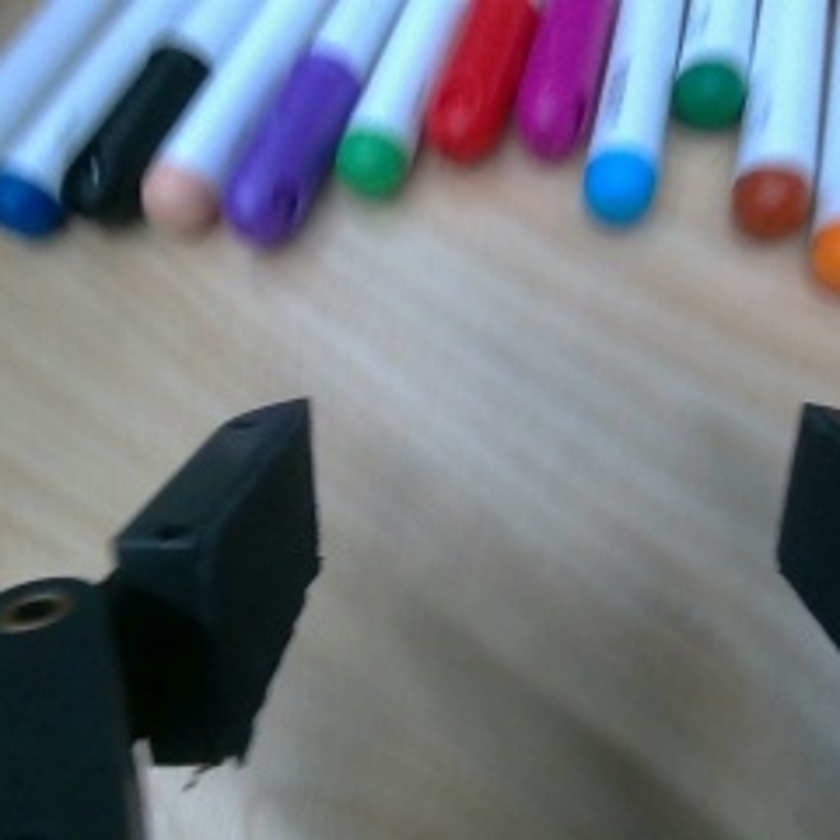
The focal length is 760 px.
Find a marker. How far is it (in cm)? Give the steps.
Position in the image: (435, 120)
Edge pixels: (446, 66), (516, 89)
Span in pixels = √((516 - 446)² + (89 - 66)²) = 74 px
Physical span ≈ 1.6 cm
Distance from the camera = focal length × physical span / span in pixels = 760 × 1.6 / 74 = 16.4 cm
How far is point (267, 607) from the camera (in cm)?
7.9
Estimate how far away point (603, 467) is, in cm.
13.3
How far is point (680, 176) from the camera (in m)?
0.163
